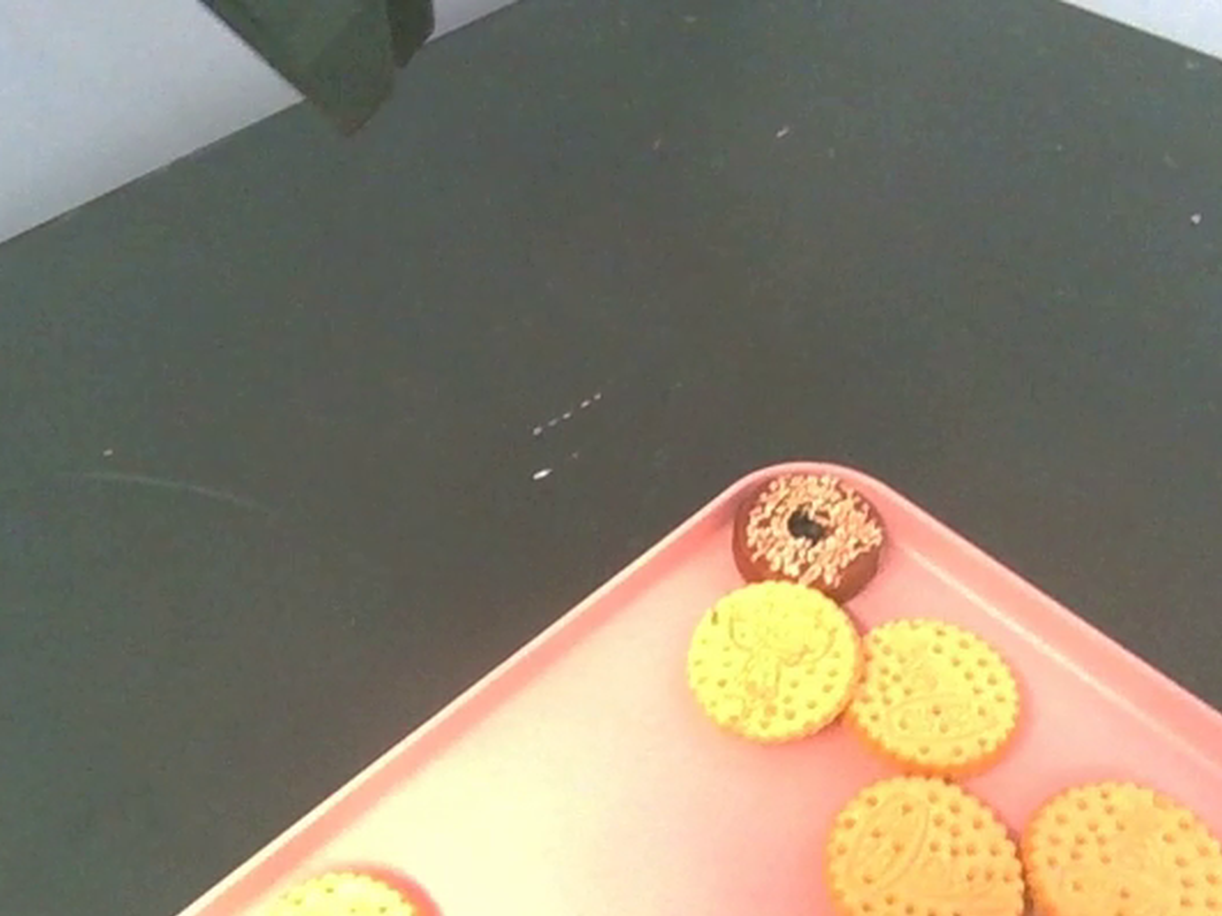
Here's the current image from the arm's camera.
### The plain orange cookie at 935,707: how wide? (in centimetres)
about 4.1 centimetres

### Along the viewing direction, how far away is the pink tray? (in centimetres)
about 26.5 centimetres

